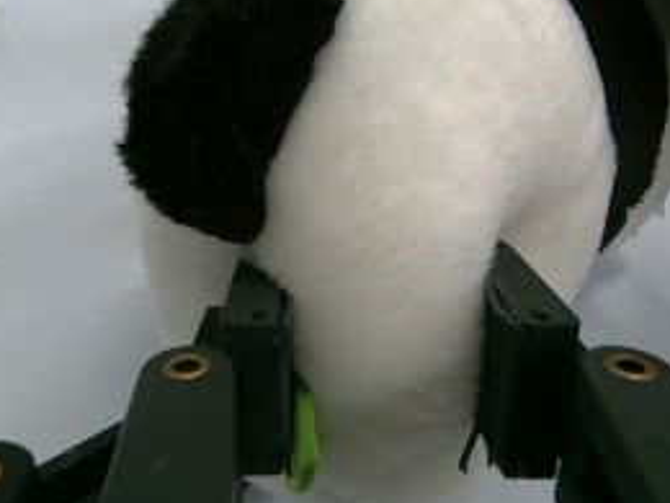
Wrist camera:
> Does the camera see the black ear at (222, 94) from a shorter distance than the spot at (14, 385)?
yes
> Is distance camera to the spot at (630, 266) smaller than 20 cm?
no
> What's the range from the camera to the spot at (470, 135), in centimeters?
Somewhere near 10.0 cm.
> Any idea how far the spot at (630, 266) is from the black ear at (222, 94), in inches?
I get 10.5 in.
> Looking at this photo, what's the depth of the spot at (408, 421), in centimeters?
Maybe 9.6 cm.
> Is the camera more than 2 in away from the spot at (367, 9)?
yes
